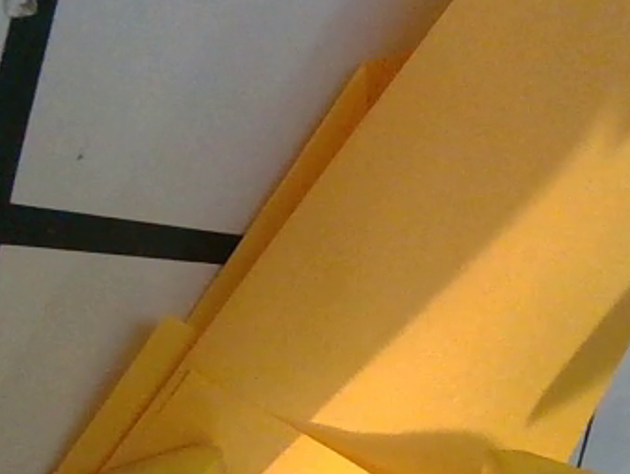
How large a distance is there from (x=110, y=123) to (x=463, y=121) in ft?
0.190

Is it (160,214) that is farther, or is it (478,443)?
(478,443)

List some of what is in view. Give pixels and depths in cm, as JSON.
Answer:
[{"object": "sheet", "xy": [491, 229], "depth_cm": 12.4}]

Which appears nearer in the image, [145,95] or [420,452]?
[145,95]

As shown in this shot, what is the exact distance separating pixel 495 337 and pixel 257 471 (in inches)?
2.08

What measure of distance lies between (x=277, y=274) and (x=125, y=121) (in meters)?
0.031

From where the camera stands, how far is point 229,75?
0.087m

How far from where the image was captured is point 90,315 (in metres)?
0.081

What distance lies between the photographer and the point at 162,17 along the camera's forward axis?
0.257ft

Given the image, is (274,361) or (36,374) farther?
(274,361)

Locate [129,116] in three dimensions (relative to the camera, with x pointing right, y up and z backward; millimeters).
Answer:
(-20, 13, -78)

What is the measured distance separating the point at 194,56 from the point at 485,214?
60mm

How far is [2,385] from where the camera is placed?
75 mm

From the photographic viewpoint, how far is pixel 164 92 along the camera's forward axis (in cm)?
8.1

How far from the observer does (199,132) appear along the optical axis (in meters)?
0.086

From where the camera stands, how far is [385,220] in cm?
10.8

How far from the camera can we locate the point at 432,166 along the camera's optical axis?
0.112 metres

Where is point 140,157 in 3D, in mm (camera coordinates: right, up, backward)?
(-19, 9, -81)
